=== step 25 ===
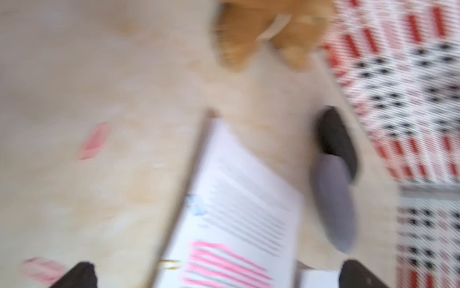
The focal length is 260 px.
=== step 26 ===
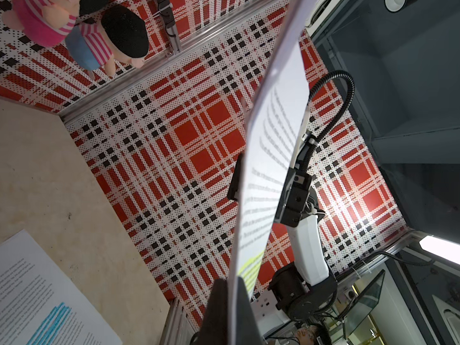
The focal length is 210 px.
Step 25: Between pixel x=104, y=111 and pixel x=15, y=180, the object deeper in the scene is pixel x=104, y=111.
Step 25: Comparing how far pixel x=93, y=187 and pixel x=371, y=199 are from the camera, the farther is pixel x=371, y=199.
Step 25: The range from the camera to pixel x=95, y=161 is 0.187 m.
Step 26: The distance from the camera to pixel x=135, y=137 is 0.803 m.
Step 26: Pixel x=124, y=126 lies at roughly 0.798 m from the camera.
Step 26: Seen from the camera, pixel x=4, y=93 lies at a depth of 0.546 m.
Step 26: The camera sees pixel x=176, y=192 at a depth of 0.822 m.
